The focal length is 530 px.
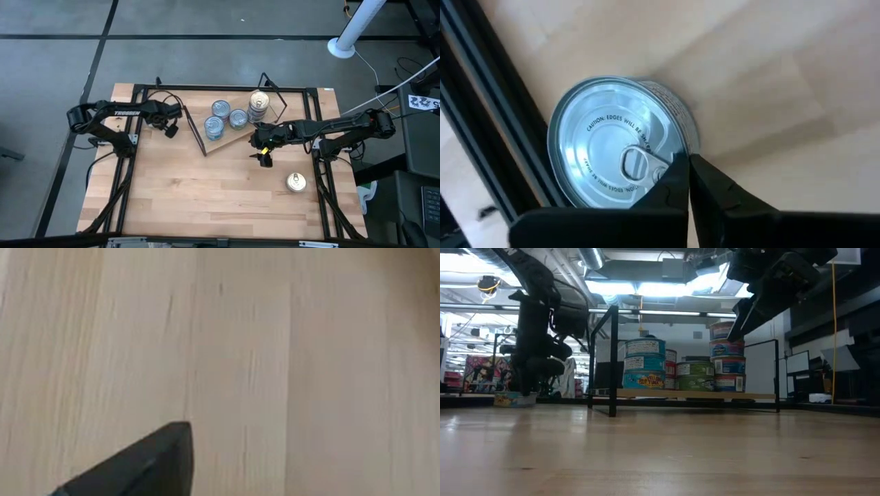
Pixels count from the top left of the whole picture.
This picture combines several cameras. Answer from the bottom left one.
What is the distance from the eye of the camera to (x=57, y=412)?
25.2cm

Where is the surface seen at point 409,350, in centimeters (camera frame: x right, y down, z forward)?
(8.9, -1.0, 24.1)

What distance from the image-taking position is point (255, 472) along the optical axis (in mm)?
235

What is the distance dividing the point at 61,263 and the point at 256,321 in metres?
0.10

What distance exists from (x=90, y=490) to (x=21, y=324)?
0.21 metres

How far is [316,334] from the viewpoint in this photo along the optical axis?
24.8cm

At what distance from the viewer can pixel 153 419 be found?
0.809ft

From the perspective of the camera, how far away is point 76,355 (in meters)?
0.26

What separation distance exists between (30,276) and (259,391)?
12.8 centimetres

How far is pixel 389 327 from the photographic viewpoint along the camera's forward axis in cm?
24.5

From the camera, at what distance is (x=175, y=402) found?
248mm

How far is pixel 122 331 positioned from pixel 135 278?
0.03 m

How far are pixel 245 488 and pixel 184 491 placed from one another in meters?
0.14

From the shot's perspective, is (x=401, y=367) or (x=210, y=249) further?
(x=210, y=249)

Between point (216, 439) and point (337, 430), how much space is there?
0.177ft

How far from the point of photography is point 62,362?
259 millimetres

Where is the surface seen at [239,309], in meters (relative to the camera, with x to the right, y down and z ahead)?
(0.010, -0.031, 0.256)

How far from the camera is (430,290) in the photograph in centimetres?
24.8

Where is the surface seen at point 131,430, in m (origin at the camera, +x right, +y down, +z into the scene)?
(-0.039, 0.026, 0.246)
